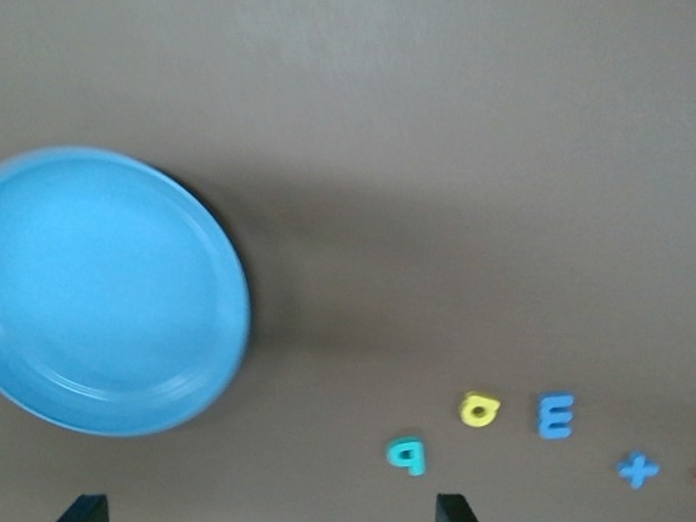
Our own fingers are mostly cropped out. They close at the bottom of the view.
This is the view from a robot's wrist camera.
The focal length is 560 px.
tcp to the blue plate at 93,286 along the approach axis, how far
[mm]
About 219mm
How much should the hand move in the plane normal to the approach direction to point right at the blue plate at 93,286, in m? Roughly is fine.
0.14m to the left / 0.05m up
